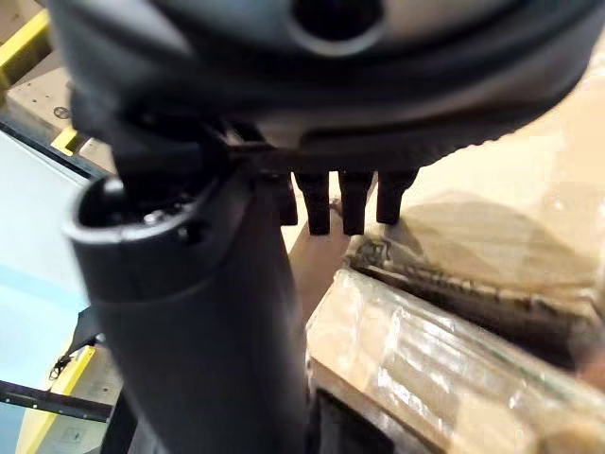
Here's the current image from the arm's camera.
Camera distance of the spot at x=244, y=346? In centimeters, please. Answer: 5.8 cm
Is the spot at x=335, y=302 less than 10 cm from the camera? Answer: No
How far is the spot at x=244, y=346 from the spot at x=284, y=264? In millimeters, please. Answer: 23 mm
